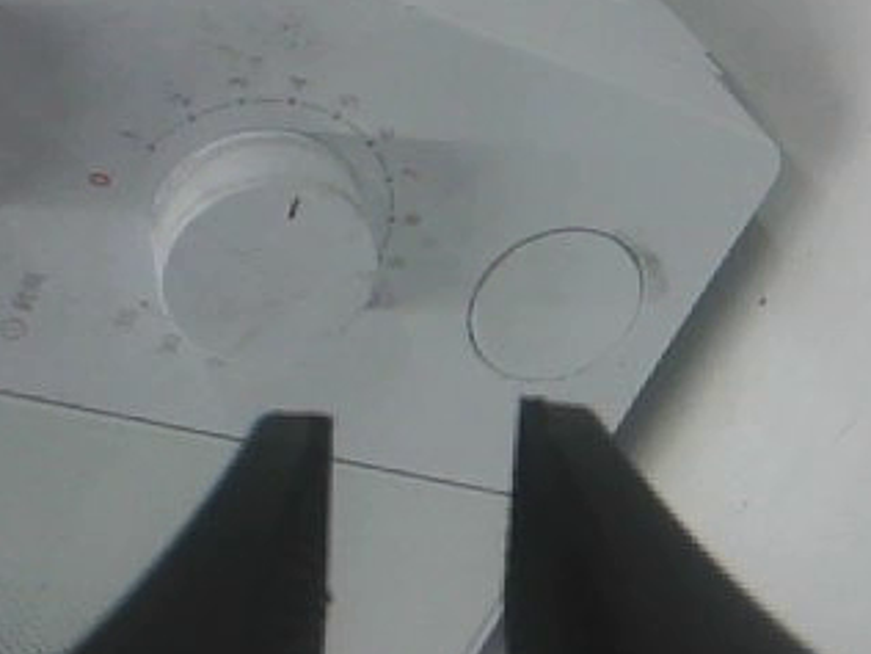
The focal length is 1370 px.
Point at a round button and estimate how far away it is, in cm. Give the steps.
Position in the image: (560, 299)
Edge pixels: (474, 344), (637, 263)
Size in the image = √((637 - 474)² + (344 - 263)²) = 182 px
Physical size ≈ 3.5 cm
Depth = focal length · physical size / size in the image = 1370 · 3.5 / 182 = 26.3 cm
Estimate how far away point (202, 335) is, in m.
0.23
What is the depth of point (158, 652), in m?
0.08
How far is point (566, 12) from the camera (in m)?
0.27
